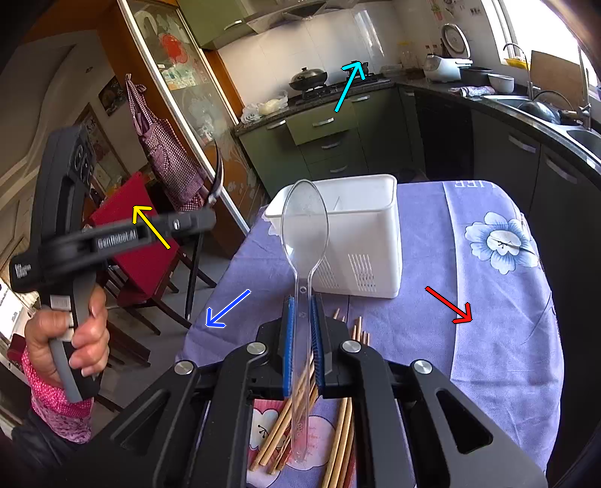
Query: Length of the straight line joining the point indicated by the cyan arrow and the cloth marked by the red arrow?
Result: roughly 2.24m
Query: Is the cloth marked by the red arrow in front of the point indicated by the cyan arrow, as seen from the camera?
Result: Yes
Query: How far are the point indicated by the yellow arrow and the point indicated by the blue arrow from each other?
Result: It comes to 0.99m.
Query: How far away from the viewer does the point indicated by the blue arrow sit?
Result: I'd say 0.38m.
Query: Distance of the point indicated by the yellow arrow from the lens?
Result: About 0.99m from the camera.
